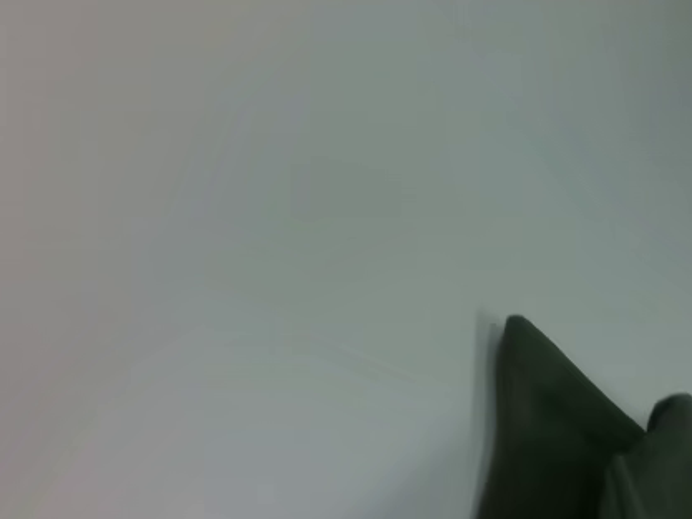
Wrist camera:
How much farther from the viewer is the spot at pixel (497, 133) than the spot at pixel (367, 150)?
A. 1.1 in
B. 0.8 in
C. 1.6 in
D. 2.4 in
D.

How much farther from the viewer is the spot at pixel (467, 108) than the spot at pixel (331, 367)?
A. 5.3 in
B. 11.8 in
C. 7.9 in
A.

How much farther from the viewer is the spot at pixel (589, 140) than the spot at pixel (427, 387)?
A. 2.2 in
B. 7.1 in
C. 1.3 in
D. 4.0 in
B.

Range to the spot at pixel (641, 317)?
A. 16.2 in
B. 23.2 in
A.

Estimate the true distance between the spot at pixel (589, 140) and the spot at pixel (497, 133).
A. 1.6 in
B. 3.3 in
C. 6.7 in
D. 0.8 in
B.

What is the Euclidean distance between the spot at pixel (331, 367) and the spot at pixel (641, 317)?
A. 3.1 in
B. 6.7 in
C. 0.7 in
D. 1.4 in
B.

